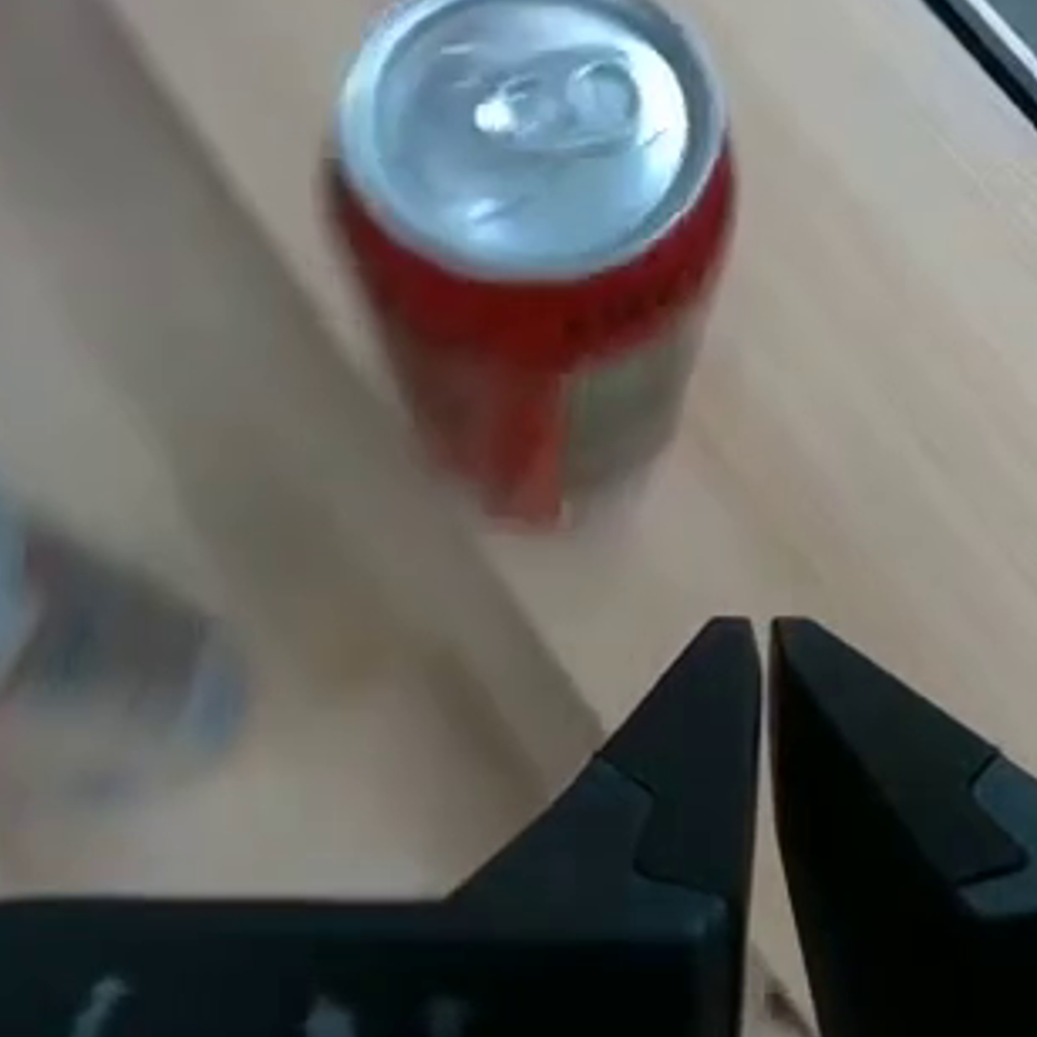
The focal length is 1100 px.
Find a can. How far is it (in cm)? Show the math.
Pixel: (530, 173)
Opposite edges: (372, 303), (730, 154)
Size in the image = sqrt((730 - 372)**2 + (303 - 154)**2) = 388 px
Real size ~ 5.7 cm
Depth = focal length * real size / size in the image = 1100 * 5.7 / 388 = 16.2 cm
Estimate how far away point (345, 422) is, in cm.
31.4
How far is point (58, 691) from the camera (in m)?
0.185
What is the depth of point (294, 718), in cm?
28.9
